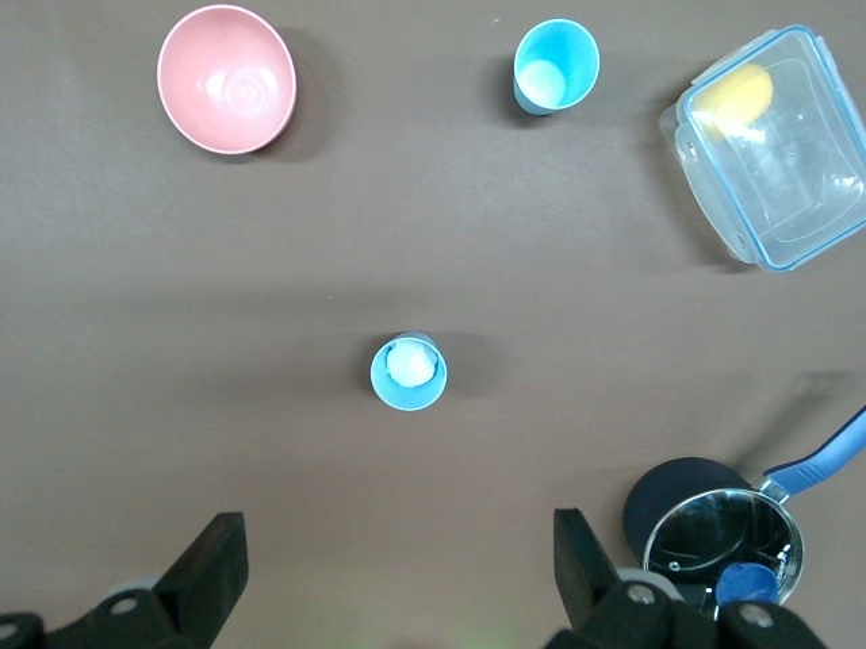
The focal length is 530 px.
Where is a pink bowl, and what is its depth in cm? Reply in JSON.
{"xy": [226, 84], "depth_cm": 53.7}
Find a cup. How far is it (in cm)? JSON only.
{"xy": [407, 399], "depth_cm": 56.6}
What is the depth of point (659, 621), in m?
0.096
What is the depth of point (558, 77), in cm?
53.6
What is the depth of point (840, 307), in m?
0.583
